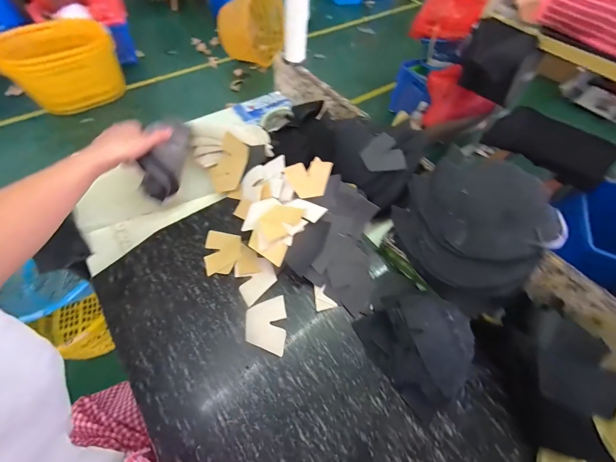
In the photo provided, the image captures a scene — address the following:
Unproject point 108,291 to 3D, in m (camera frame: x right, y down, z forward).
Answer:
(-0.295, 0.089, 0.393)

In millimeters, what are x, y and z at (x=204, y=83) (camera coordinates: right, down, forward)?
(-764, -1087, 1972)

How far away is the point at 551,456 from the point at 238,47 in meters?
2.631

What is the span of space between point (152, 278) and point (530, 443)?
0.537 meters

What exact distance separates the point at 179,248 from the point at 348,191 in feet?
0.981

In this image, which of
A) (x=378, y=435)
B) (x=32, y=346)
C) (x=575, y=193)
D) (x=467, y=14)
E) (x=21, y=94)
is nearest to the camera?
(x=32, y=346)

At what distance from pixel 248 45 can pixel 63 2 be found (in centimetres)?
125.4

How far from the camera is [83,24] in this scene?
1682 millimetres

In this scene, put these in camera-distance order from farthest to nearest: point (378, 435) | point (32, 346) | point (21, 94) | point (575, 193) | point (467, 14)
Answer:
point (21, 94) > point (467, 14) > point (575, 193) > point (378, 435) > point (32, 346)

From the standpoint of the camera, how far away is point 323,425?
321 mm

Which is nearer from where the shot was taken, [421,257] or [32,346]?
[32,346]

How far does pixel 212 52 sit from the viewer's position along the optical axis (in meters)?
2.344

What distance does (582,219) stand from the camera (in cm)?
96.4

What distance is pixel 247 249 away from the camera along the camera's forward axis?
1.425ft

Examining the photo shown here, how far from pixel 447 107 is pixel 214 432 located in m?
1.786

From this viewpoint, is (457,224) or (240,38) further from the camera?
(240,38)

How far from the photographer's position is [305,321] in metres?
0.384

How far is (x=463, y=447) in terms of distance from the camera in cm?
31.8

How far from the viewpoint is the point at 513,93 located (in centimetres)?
133.4

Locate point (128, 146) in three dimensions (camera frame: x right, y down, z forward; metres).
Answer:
(-0.277, -0.131, 0.411)

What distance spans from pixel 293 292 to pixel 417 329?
0.584ft

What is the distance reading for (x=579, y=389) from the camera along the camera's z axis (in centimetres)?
29.5

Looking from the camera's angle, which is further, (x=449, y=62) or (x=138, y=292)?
(x=449, y=62)
